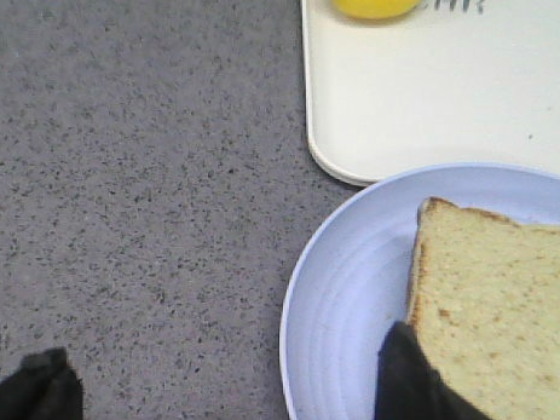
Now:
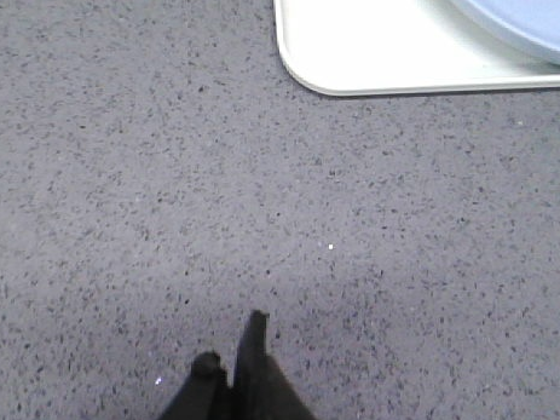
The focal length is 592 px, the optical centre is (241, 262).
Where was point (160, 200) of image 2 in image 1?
[180, 266]
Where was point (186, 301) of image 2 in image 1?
[196, 367]
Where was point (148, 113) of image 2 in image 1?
[177, 186]
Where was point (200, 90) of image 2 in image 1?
[230, 171]
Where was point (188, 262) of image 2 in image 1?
[202, 327]
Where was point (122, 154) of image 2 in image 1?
[148, 220]
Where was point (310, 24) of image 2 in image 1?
[338, 127]
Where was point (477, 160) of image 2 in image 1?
hidden
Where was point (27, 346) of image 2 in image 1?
hidden
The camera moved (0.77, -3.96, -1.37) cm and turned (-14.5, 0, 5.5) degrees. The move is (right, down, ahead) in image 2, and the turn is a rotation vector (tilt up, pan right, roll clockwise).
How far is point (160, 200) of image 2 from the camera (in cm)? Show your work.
Same point in image 1: (180, 266)
Lens distortion: small
Corrected for the turn = (180, 266) rotated by (14.5, 0, -5.5) degrees = (172, 120)
Disparity in y = 120 - 200 = -80 px
Pixels from centre = 120 - 262 = -142 px
Depth = (focal length × move down - pixels from centre × move ahead) / disparity = (592 × (-3.96) - (-142) × (-1.37)) / (-80) = (-2344.32 - 194.54) / (-80) = -2538.86 / (-80) = 31.7 cm
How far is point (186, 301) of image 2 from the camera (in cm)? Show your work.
Same point in image 1: (196, 367)
Lens distortion: small
Corrected for the turn = (196, 367) rotated by (14.5, 0, -5.5) degrees = (200, 220)
Disparity in y = 220 - 301 = -81 px
Pixels from centre = 220 - 262 = -42 px
Depth = (focal length × move down - pixels from centre × move ahead) / disparity = (592 × (-3.96) - (-42) × (-1.37)) / (-81) = (-2344.32 - 57.54) / (-81) = -2401.86 / (-81) = 29.7 cm
